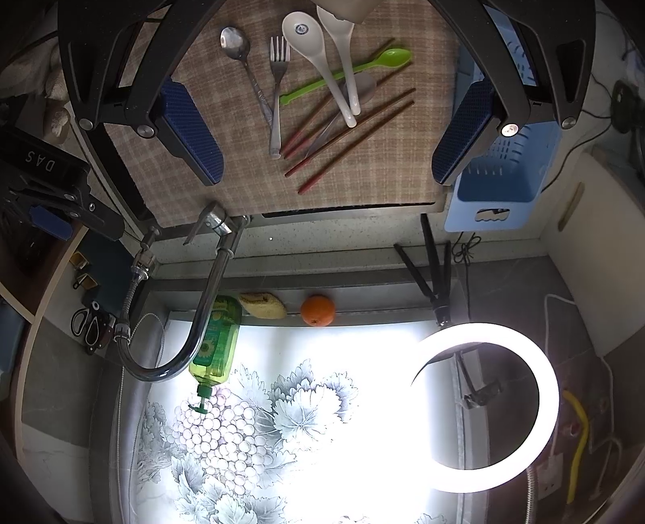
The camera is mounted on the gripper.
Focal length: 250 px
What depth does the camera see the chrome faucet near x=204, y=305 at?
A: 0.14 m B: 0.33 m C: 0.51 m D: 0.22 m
B
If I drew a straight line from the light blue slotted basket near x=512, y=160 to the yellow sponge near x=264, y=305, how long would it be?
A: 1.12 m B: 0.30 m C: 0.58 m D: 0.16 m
C
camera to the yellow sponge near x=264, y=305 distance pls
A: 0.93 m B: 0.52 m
B
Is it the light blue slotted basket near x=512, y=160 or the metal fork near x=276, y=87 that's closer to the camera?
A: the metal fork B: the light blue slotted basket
A
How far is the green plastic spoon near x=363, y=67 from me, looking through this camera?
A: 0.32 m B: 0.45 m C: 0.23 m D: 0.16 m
C
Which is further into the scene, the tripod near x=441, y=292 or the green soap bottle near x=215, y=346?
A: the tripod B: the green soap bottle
B
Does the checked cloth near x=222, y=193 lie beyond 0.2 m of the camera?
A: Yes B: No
A
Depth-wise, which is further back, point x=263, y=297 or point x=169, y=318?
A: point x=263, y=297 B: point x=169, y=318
B
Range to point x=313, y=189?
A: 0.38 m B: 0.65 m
A
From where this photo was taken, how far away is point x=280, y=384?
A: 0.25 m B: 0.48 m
B
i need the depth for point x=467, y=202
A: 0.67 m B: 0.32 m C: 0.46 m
B
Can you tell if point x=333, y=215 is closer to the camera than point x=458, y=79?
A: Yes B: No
B
